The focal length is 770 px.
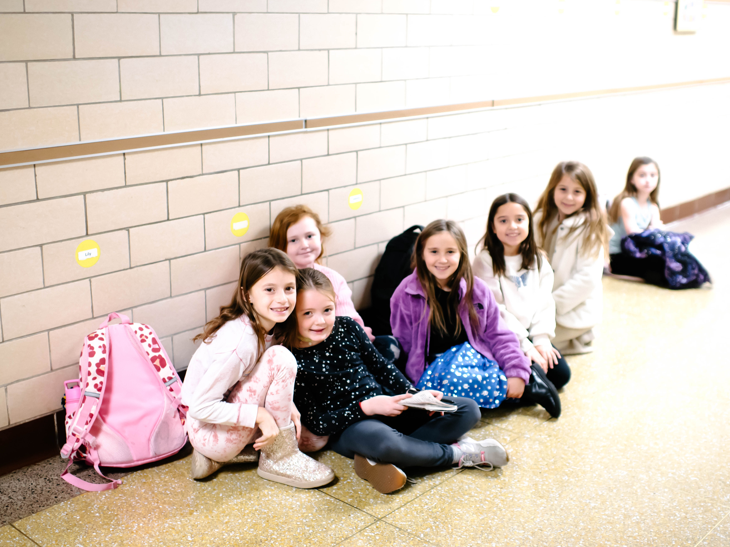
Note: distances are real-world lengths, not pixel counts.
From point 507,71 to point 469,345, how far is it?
1.93m

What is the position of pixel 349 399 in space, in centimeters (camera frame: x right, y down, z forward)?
(-5, 45, 278)

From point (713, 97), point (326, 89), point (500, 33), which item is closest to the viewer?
point (326, 89)

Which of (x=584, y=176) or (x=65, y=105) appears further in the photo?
(x=584, y=176)

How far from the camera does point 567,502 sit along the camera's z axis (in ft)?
8.26

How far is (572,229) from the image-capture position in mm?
3771

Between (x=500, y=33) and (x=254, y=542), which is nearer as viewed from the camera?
(x=254, y=542)

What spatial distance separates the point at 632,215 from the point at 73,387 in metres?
3.56

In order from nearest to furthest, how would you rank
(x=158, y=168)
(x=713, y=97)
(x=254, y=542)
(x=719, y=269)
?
(x=254, y=542)
(x=158, y=168)
(x=719, y=269)
(x=713, y=97)

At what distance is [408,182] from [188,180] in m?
1.32

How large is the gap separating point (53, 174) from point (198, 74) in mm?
677

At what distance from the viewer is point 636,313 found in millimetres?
4364

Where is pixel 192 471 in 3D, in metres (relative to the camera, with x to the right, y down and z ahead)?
(-0.59, 0.68, 2.67)

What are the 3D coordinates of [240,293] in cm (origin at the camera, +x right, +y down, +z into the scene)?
(-42, 7, 262)

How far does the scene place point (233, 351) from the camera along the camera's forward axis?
8.35 feet

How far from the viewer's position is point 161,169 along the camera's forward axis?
2910mm

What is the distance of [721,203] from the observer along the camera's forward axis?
23.4 ft

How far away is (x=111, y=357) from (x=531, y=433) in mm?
1599

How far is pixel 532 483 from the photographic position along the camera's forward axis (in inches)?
104

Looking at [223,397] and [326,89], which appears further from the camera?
[326,89]

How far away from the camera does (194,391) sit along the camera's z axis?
2549 mm

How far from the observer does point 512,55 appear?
14.3 feet

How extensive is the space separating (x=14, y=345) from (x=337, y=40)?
184cm
